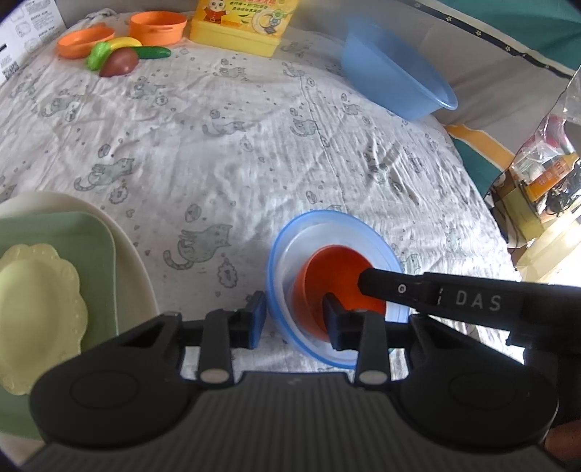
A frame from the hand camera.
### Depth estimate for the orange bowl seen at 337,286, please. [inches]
approx. 6.3 inches

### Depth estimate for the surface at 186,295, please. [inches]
approx. 6.2 inches

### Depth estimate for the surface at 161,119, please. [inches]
approx. 8.7 inches

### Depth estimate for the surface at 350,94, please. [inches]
approx. 15.8 inches

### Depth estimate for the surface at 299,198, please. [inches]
approx. 9.4 inches

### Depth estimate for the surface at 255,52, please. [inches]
approx. 14.1 inches

